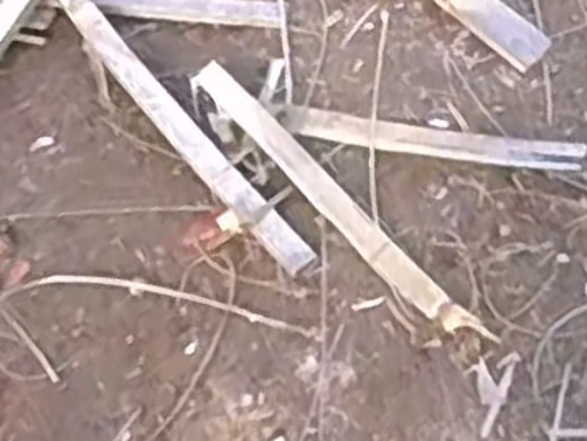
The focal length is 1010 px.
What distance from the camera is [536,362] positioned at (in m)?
0.80

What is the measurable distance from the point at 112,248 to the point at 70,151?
12.0 centimetres

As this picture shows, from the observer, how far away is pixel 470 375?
0.80 meters

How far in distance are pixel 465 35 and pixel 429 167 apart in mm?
153

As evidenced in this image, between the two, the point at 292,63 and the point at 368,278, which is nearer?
the point at 368,278

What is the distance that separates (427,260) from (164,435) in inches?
9.85

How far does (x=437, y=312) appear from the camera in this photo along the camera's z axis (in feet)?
2.71

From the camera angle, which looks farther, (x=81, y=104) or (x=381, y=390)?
(x=81, y=104)

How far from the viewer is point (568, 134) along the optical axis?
0.90 m

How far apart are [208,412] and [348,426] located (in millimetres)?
112

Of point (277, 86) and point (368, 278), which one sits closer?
point (368, 278)

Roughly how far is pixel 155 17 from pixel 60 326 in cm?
32.5

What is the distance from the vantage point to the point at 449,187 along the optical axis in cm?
89.0

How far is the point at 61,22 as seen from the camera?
1045mm

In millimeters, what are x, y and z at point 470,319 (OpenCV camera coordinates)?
(143, 80, 821)

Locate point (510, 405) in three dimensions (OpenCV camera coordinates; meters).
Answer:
(0.167, 0.141, 0.785)

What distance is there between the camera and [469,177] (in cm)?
88.8

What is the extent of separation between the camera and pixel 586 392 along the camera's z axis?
78.0 centimetres

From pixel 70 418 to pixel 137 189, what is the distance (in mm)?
212

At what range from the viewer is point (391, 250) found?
2.825ft

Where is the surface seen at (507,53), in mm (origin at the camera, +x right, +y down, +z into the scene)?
(204, -159, 945)
